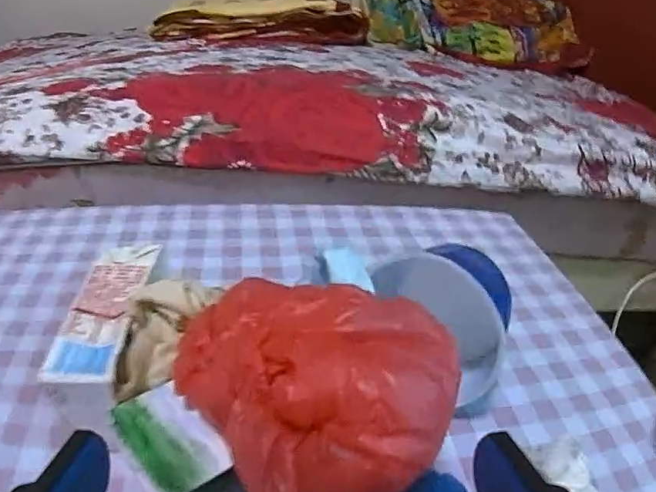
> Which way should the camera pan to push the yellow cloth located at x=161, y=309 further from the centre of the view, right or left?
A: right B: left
A
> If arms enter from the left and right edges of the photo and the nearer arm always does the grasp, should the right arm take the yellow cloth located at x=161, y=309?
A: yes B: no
B
